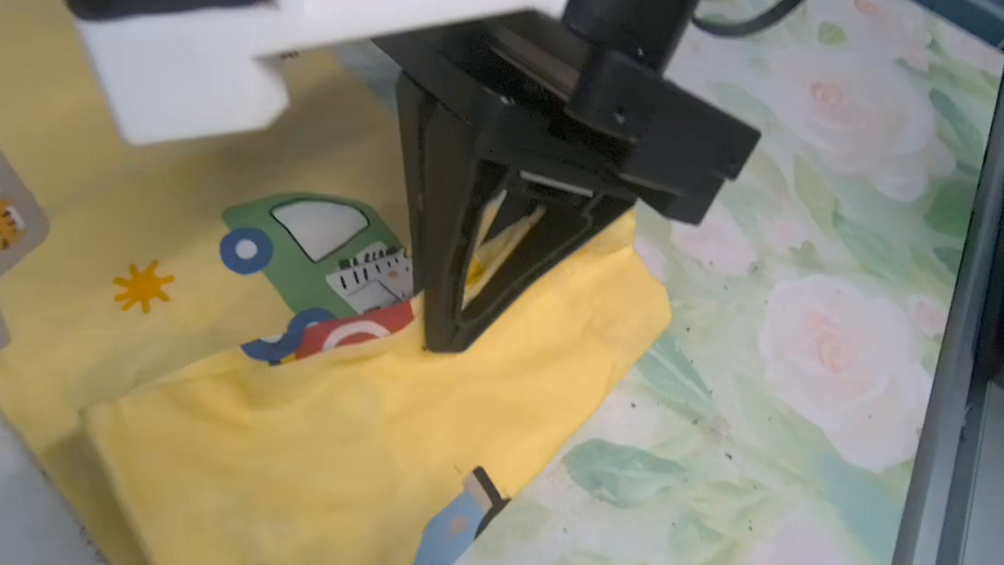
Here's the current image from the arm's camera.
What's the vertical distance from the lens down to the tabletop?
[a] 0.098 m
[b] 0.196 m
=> b
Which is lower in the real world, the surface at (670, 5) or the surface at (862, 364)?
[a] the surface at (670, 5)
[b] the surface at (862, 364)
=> b
